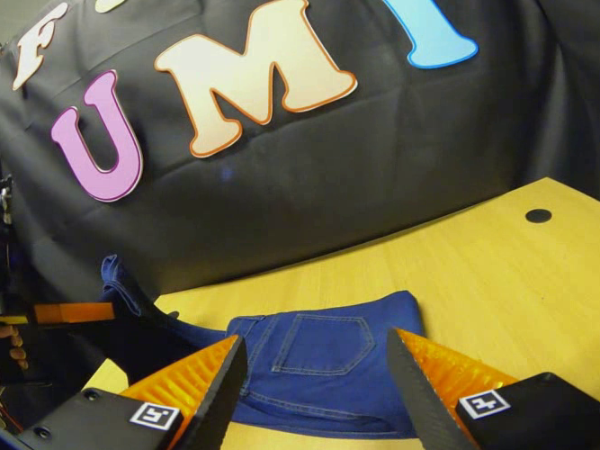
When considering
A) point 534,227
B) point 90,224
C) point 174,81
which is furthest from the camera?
point 90,224

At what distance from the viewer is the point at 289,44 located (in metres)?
0.487

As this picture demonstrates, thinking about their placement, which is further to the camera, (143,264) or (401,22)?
(143,264)

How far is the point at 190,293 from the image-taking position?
775 mm

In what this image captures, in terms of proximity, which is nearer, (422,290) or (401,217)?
(422,290)

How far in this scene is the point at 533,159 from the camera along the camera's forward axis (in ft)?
1.716

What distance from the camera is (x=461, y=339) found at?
302 millimetres

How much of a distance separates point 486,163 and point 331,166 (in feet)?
1.176

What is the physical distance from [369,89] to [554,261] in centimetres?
49.4

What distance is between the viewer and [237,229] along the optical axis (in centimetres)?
66.0

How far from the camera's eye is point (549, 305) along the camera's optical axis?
0.848 ft

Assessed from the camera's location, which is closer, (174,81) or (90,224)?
(174,81)

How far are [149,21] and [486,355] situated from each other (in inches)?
39.47

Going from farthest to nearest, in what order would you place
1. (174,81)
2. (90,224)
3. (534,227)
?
1. (90,224)
2. (174,81)
3. (534,227)

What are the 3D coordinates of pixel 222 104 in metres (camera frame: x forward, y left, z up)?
(0.538, 0.165, 0.282)

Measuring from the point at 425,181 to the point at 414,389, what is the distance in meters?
0.555

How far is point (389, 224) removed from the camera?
621 mm

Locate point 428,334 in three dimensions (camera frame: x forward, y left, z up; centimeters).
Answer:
(34.0, -17.3, -17.2)

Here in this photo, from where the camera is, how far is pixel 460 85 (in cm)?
47.3

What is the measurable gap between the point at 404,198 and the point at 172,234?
1.854 ft

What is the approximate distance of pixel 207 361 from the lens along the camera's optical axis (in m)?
0.119

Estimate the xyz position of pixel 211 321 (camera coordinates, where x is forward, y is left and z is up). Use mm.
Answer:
(597, 200, -249)

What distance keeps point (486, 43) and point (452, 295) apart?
616mm
